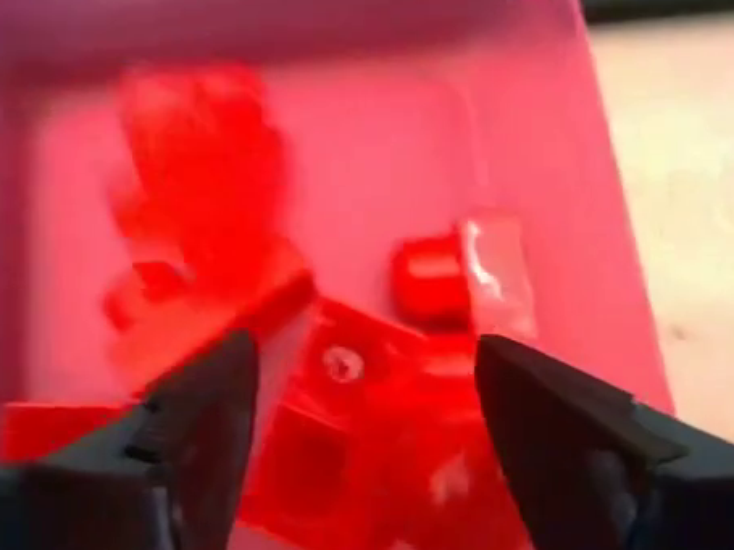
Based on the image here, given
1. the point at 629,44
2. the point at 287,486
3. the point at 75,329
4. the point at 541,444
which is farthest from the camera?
the point at 629,44

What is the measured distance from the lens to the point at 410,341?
158 millimetres

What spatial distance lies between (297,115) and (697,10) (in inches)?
6.79

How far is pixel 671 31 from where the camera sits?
23.3 cm

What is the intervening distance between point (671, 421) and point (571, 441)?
1.2 centimetres

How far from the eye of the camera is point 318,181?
203 mm

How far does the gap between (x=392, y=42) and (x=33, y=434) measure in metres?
0.183

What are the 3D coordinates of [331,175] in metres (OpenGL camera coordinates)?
(-0.014, 0.039, -0.204)

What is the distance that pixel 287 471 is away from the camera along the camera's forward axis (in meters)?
0.147

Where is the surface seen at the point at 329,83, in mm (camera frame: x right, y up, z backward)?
(-15, 78, -211)

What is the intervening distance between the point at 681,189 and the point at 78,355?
9.34 inches

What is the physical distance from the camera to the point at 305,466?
0.483ft

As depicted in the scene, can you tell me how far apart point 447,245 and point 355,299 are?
0.130ft

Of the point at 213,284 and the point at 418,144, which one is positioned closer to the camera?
the point at 213,284

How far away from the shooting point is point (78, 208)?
0.188 metres

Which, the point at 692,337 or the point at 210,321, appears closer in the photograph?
the point at 210,321

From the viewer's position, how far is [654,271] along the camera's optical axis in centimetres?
20.7

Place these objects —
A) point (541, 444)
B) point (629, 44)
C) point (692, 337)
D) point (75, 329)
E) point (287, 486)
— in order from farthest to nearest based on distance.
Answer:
1. point (629, 44)
2. point (692, 337)
3. point (75, 329)
4. point (287, 486)
5. point (541, 444)

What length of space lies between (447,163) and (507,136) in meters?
0.026

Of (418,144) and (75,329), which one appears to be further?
(418,144)

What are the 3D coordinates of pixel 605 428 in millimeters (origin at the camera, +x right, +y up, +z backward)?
(30, -19, -69)

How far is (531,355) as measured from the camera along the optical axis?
95 millimetres

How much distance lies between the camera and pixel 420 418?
0.149 m
